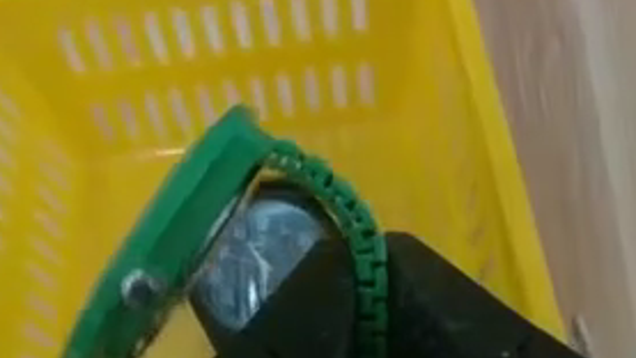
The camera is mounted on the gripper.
What's the depth to pixel (x=26, y=86) (millimeters)?
=> 180 millimetres
Report the depth value at pixel (x=359, y=63). (in millimeters)
=> 188 millimetres
What's the depth to pixel (x=409, y=331) (millimeters)?
=> 84 millimetres
How far away does pixel (x=609, y=315) sit from the point where this was shot (millimeters)?
=> 173 millimetres
What's the range from the camera to pixel (x=439, y=209) (millimeters)?
=> 184 millimetres
Camera distance of pixel (x=428, y=161) (millimeters)?
=> 187 millimetres
Taking depth into account, what's the distance between pixel (x=409, y=331) and pixel (x=428, y=161) (millimeters)?
=> 107 millimetres
Are the camera and pixel (x=605, y=141) separated by more than 400 millimetres? Answer yes or no.
=> no
